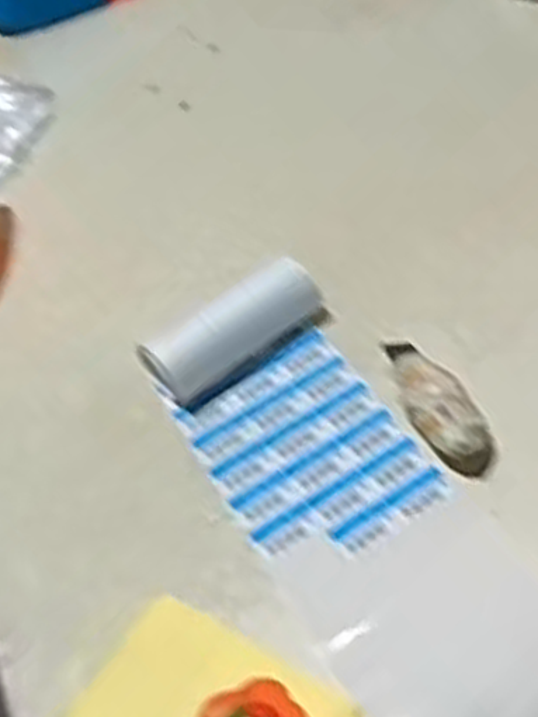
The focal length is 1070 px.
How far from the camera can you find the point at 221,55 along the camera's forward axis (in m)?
0.938

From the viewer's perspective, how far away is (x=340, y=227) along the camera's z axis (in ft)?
2.498

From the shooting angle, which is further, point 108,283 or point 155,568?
point 108,283

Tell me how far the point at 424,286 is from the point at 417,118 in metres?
0.184

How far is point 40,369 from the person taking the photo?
0.730m

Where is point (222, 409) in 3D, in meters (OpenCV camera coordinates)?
(-0.028, 0.031, 0.672)

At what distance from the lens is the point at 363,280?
71.7 cm

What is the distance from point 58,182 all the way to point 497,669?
535 mm

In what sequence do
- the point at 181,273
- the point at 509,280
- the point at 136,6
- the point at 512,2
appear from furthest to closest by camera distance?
the point at 136,6
the point at 512,2
the point at 181,273
the point at 509,280

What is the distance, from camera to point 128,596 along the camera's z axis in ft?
1.968

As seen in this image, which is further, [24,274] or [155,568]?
[24,274]

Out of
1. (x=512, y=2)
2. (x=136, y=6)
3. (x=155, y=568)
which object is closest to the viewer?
(x=155, y=568)

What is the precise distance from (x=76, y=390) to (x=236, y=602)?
0.202m

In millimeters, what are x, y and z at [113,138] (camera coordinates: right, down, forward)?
(-131, -186, 897)

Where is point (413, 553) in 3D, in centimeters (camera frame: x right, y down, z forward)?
(7.6, 10.0, 57.1)

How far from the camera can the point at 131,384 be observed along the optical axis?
702mm

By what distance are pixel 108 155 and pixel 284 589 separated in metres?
0.447

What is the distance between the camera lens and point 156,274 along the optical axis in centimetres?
77.3

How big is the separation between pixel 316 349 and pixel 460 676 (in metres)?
0.231

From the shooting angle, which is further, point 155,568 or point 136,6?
point 136,6

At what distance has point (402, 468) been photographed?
61.0 cm

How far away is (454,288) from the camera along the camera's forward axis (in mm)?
691

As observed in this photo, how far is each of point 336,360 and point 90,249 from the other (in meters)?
0.238
